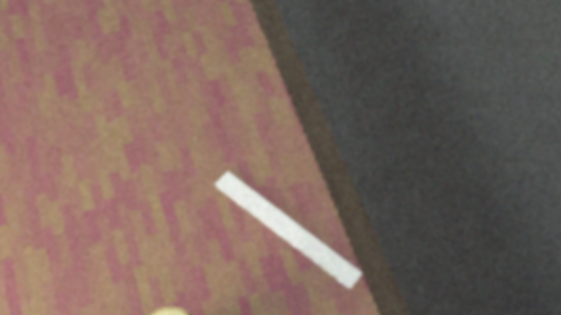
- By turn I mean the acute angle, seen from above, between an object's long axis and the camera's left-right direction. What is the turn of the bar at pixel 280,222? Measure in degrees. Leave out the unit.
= 39
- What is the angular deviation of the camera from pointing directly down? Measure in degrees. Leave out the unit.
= 29
